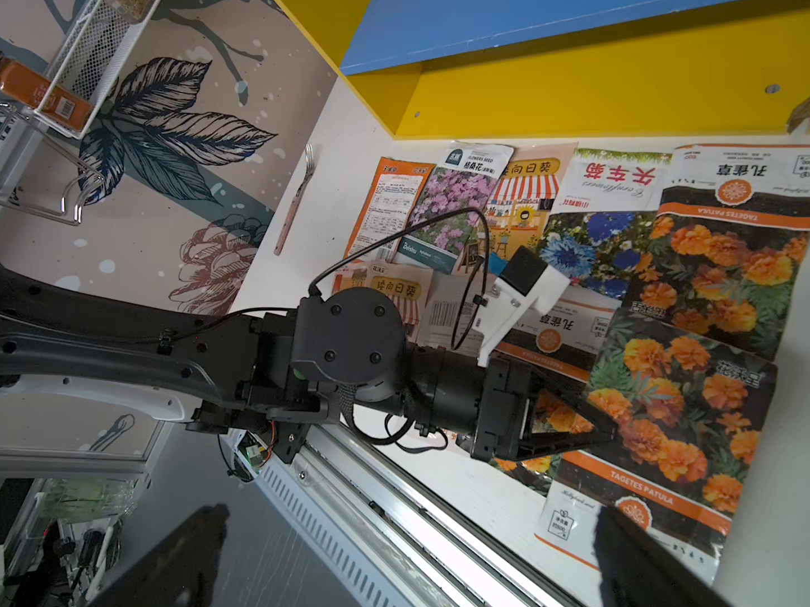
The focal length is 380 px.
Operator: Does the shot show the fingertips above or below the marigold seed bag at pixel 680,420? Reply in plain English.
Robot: The fingertips appear below the marigold seed bag at pixel 680,420 in the shot.
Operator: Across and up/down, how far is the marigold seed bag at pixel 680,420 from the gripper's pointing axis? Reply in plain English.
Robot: The in-plane displacement from the gripper axis to the marigold seed bag at pixel 680,420 amounts to 19.9 centimeters right and 10.2 centimeters down.
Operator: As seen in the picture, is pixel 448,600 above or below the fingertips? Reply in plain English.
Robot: Pixel 448,600 appears below the fingertips in the picture.
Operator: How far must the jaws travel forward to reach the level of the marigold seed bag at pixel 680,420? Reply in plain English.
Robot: The axial distance from the jaws to the marigold seed bag at pixel 680,420 is 15.1 centimeters.
